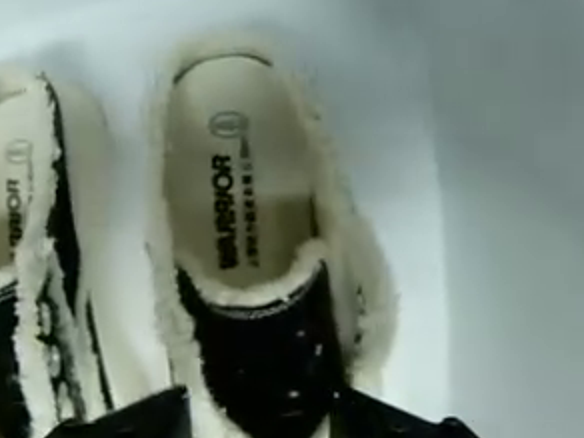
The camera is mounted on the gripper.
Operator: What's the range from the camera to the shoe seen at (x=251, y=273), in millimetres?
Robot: 191 mm from the camera.
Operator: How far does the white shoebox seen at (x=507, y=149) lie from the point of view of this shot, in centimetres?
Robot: Depth: 15.7 cm.
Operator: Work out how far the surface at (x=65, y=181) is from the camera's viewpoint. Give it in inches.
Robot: About 6.3 in.
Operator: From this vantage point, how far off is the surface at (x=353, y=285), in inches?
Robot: 5.3 in, roughly.
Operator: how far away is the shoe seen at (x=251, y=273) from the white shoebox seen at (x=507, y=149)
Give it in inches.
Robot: Approximately 4.9 in.
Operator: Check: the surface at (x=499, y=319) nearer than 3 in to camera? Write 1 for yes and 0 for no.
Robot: 0
